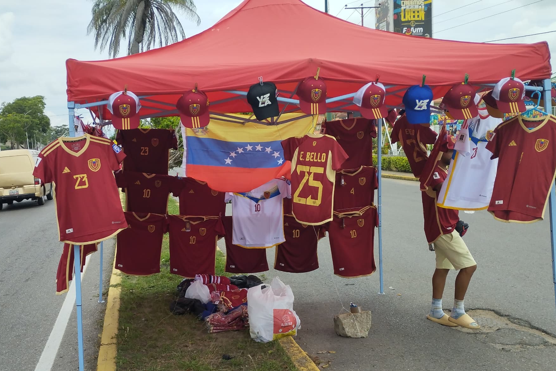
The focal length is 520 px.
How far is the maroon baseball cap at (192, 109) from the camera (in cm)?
423.0
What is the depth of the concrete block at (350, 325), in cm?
518.8
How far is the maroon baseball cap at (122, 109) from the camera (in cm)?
408.6
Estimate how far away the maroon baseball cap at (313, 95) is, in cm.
417.6
